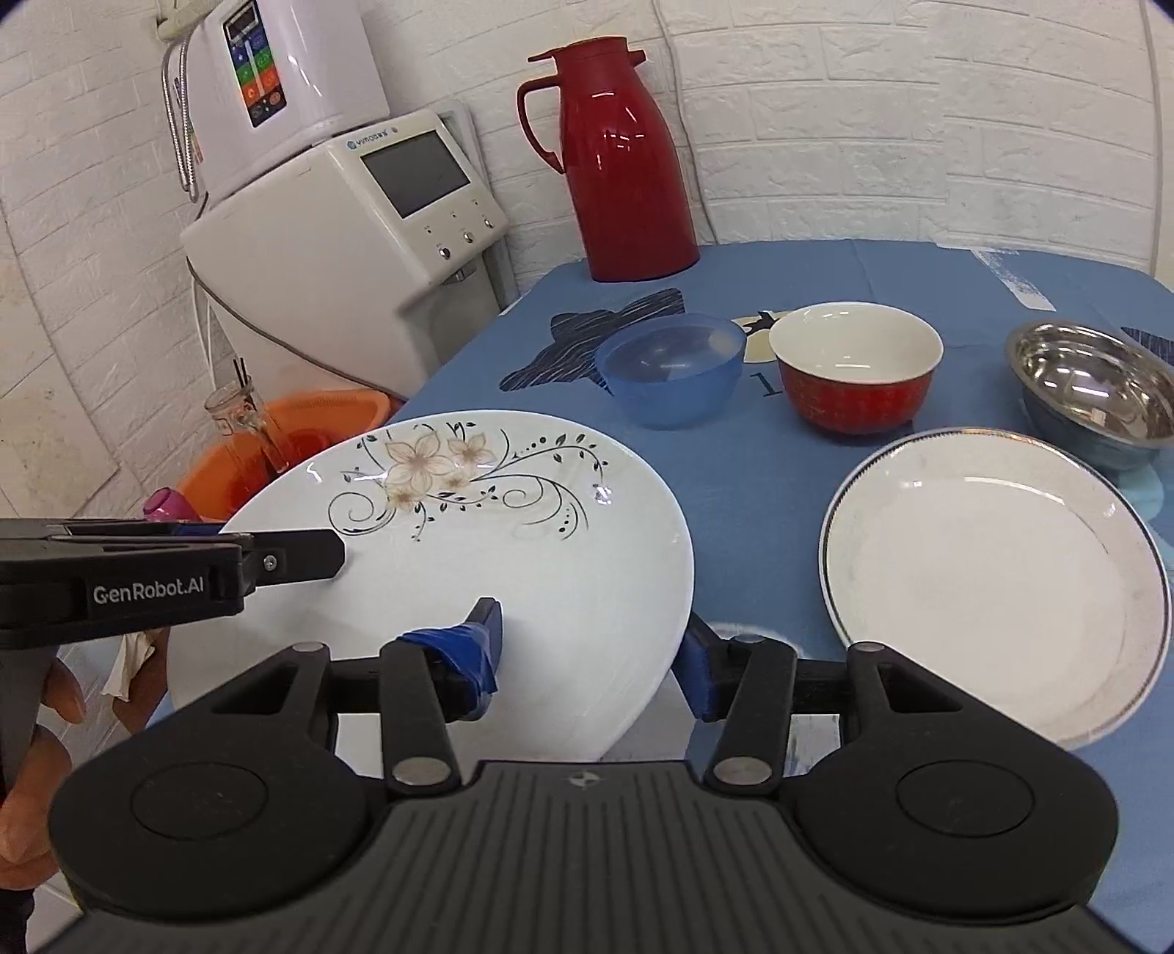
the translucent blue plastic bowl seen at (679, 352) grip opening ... 8.7 centimetres
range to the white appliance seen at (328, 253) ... 58.2 centimetres
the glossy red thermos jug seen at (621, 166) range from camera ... 54.3 centimetres
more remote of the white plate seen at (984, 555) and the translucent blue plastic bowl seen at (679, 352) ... The translucent blue plastic bowl
